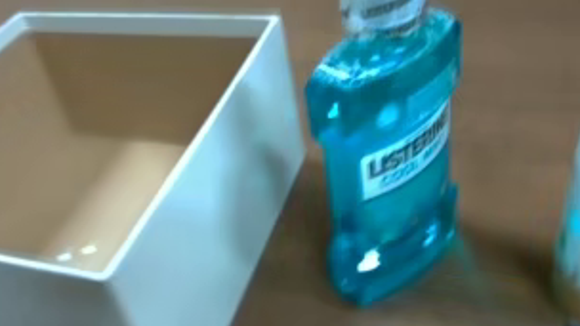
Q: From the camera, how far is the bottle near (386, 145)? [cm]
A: 25cm.
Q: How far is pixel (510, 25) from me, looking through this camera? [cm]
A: 49cm.
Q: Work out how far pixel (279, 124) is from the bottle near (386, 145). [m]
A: 0.11m.
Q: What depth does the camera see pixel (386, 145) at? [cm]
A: 25cm.
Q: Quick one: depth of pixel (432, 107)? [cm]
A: 25cm.
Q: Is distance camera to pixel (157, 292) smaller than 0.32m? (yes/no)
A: Yes.
